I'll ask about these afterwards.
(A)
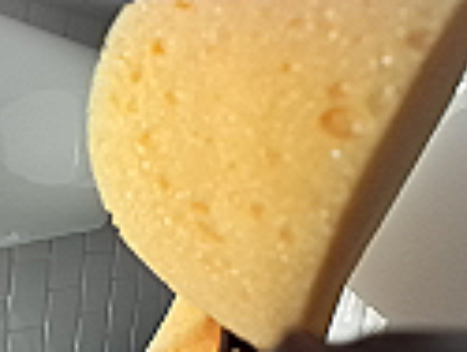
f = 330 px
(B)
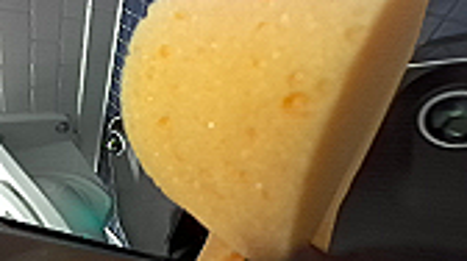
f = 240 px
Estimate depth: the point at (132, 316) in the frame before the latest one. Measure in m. 0.889 m
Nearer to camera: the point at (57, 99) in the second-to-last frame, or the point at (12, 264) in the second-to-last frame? the point at (57, 99) in the second-to-last frame
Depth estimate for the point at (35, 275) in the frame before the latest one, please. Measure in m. 0.692 m
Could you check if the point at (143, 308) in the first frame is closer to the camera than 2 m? yes
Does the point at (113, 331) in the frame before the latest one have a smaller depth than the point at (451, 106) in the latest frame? no
